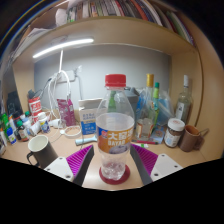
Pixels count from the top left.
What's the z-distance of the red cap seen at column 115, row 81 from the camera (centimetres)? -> Approximately 11.0 cm.
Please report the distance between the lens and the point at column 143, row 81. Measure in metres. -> It's roughly 0.571 m from the lens.
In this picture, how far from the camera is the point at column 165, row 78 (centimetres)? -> 55.6 cm.
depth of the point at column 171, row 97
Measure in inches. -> Roughly 19.6 in.
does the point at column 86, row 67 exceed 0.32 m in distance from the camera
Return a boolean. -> True
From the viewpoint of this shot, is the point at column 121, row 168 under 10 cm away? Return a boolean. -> False
